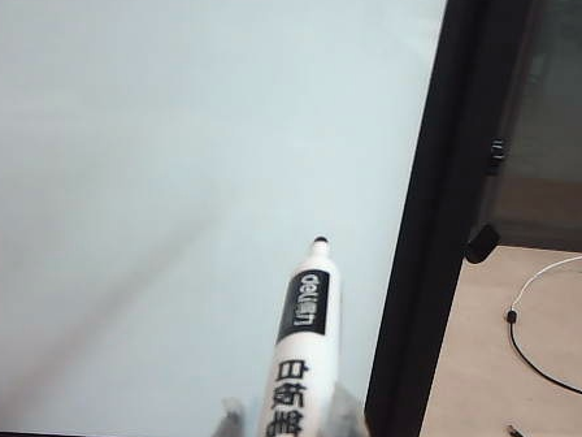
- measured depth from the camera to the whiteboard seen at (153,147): 31 centimeters
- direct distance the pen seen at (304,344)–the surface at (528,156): 206 centimeters
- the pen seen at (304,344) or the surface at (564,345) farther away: the surface at (564,345)
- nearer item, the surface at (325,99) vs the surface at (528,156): the surface at (325,99)
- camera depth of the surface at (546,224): 211 centimeters
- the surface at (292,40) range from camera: 28 centimeters
